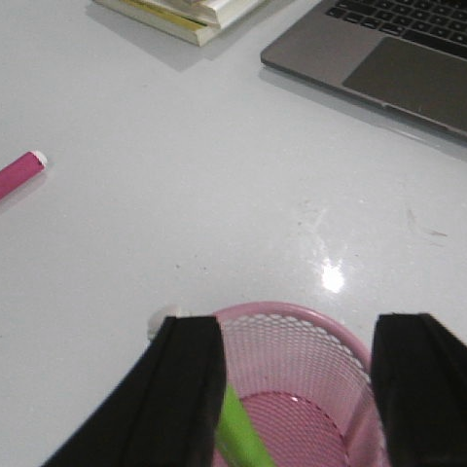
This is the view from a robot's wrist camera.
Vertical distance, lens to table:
26.3 centimetres
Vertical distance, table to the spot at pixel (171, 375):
17.6 centimetres
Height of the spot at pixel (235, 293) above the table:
0.0 centimetres
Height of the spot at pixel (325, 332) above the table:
9.5 centimetres
